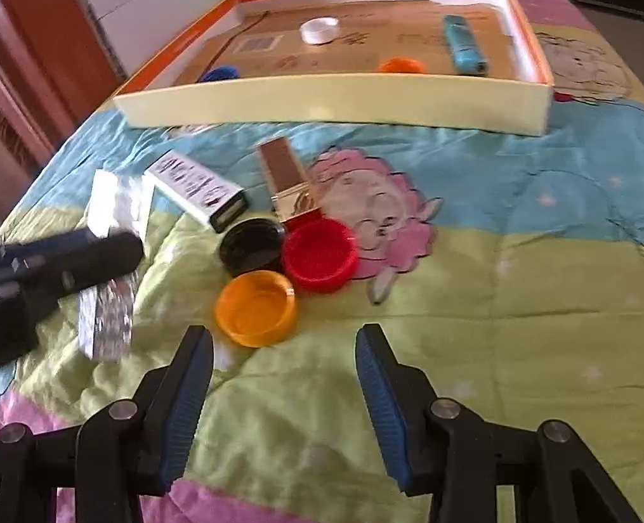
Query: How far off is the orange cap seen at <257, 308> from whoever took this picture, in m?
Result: 0.152 m
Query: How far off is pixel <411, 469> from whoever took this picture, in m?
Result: 0.069 m
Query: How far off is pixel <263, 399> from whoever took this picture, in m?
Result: 0.136 m
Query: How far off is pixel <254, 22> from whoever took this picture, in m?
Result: 0.361 m
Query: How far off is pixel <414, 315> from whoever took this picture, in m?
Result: 0.144 m
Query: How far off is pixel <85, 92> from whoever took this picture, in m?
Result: 0.326 m
